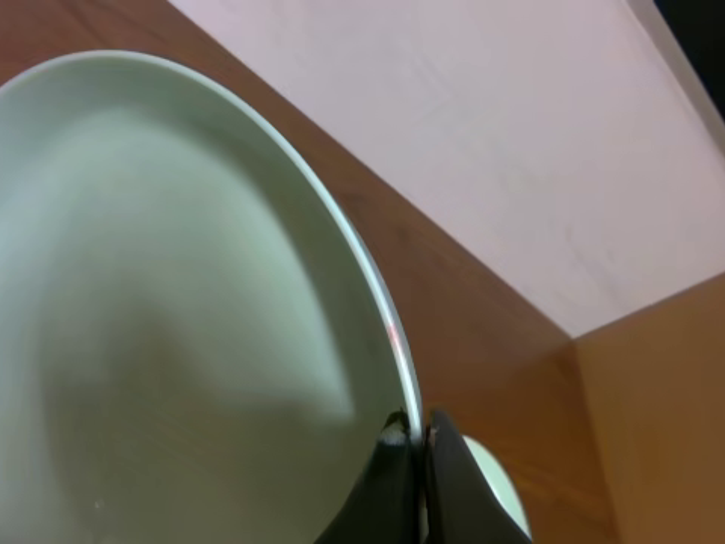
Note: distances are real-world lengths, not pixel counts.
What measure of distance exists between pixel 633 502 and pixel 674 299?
33.0cm

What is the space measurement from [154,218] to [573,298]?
811 millimetres

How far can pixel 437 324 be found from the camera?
0.61 metres

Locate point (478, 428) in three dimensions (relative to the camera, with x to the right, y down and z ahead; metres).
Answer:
(0.133, 0.179, 0.553)

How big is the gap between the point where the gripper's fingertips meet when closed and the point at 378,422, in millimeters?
15

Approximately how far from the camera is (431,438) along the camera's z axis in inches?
3.06

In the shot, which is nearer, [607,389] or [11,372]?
[11,372]

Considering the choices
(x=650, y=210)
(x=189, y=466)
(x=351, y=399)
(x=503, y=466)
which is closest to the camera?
(x=351, y=399)

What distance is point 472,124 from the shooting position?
62.8 centimetres

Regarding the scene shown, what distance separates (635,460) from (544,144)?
0.47 m

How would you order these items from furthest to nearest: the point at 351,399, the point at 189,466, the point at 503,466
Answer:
the point at 503,466 → the point at 189,466 → the point at 351,399

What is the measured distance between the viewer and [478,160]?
0.66m

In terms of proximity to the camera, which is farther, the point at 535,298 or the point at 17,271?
the point at 535,298

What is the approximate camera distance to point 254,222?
117 millimetres

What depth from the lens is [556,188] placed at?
2.221 ft

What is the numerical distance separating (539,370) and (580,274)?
0.585 ft

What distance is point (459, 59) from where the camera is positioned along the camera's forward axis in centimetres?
56.9

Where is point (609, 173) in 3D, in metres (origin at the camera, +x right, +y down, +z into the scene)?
(0.342, -0.137, 0.648)

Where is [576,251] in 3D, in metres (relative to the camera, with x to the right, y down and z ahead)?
(0.340, -0.032, 0.750)

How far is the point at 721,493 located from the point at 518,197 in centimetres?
46.7

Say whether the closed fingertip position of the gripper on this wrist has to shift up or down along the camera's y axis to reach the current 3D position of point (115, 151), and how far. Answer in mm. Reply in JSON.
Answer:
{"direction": "up", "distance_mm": 65}

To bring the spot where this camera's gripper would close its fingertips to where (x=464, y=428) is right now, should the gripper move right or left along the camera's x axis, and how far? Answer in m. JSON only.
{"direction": "right", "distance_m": 0.106}

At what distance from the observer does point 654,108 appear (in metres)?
0.58

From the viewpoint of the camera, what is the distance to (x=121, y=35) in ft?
1.58

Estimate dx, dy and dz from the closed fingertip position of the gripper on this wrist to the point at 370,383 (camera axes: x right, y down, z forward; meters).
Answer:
(-0.006, -0.010, 0.014)

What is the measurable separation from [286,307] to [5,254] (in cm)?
9.1
